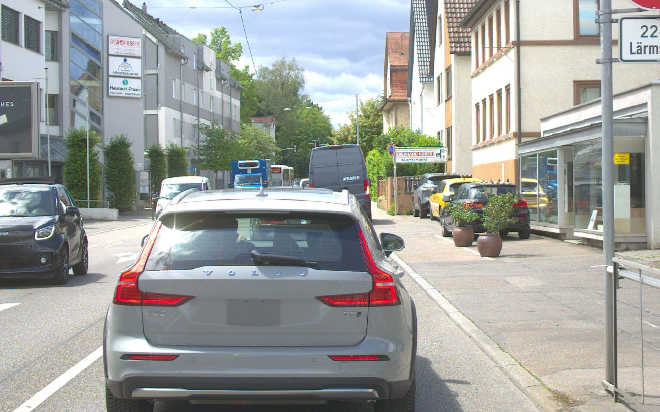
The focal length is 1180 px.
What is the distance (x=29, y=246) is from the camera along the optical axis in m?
17.8

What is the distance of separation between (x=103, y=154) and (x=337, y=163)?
16200 mm

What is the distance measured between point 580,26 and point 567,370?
95.8ft

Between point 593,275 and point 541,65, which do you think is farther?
point 541,65

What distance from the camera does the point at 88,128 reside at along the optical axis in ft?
198

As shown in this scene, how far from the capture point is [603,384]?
28.6 ft

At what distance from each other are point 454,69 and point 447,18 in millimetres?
4105

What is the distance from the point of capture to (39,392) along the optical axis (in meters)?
8.55

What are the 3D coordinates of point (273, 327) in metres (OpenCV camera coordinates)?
(-0.29, 0.66, 6.25)

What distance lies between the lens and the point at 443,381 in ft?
30.1

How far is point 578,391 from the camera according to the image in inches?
331

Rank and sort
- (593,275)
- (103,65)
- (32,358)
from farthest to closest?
1. (103,65)
2. (593,275)
3. (32,358)

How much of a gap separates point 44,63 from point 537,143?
31571 millimetres

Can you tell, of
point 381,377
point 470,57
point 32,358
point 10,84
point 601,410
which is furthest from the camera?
point 470,57

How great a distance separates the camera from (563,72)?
122 ft

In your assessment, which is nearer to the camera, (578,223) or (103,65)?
(578,223)

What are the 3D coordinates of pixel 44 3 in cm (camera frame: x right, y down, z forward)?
(-1338, -933, 5566)

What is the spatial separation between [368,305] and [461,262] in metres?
16.0

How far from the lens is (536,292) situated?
15.8 metres

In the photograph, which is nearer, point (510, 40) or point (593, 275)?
point (593, 275)

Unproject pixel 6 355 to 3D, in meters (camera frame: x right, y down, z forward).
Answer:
(-2.84, 1.35, 10.42)

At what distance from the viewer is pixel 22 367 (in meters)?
9.76

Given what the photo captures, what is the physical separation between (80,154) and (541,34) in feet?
75.9
